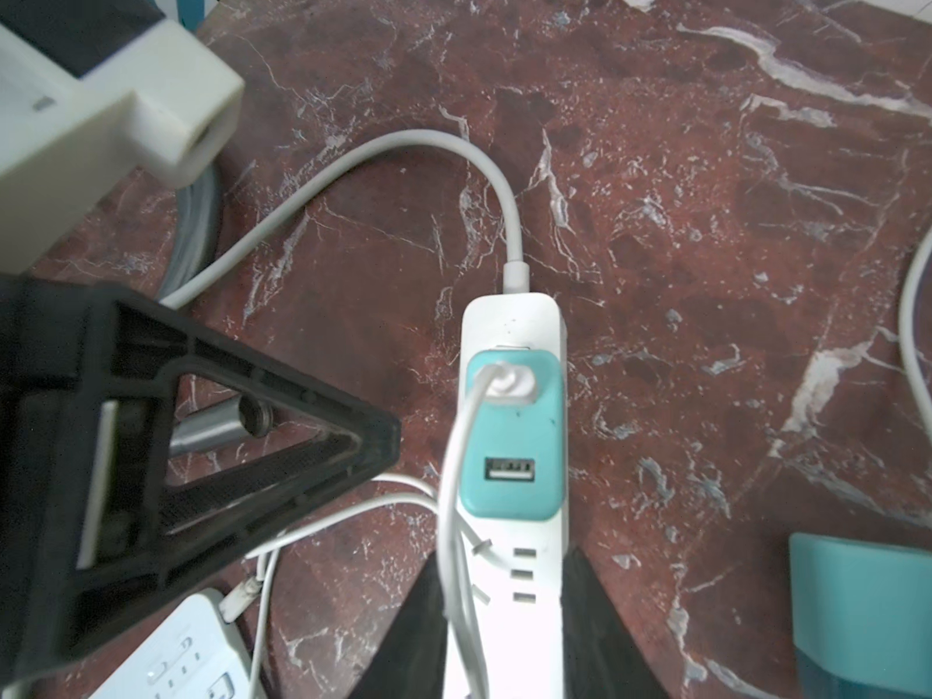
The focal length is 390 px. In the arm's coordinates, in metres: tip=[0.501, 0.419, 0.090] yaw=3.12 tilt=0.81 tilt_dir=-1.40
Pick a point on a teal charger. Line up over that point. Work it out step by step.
Teal charger: at (514, 484)
Spot straight below the gripper: (530, 544)
Offset right in the picture ≈ 0.004 m
Offset up in the picture ≈ 0.017 m
Picture right, in the arm's axes = (cos(yaw), sin(yaw)) = (cos(3.12), sin(3.12)) = (-1.000, 0.022)
Picture up, in the arm's axes = (-sin(yaw), cos(yaw)) = (-0.022, -1.000)
Move = offset right × picture right + offset up × picture up = 0.004 × (-1.000, 0.022) + 0.017 × (-0.022, -1.000) = (-0.004, -0.017) m
Target = tip + move = (0.501, 0.419) + (-0.004, -0.017) = (0.497, 0.402) m
Length of the move = √((-0.004)² + (-0.017)²) = 0.017 m
Lined up already (within 0.02 m)? 0.017 < 0.02, so yes
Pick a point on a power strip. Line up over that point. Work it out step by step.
Power strip: at (192, 659)
Spot straight below the gripper: (530, 544)
Offset right in the picture ≈ -0.154 m
Offset up in the picture ≈ -0.051 m
Picture right, in the arm's axes = (cos(yaw), sin(yaw)) = (cos(3.12), sin(3.12)) = (-1.000, 0.022)
Picture up, in the arm's axes = (-sin(yaw), cos(yaw)) = (-0.022, -1.000)
Move = offset right × picture right + offset up × picture up = -0.154 × (-1.000, 0.022) + (-0.051) × (-0.022, -1.000) = (0.155, 0.048) m
Target = tip + move = (0.501, 0.419) + (0.155, 0.048) = (0.656, 0.467) m
Length of the move = √(0.155² + 0.048²) = 0.162 m
Lined up already (within 0.02 m)? 0.162 ≥ 0.02, so no
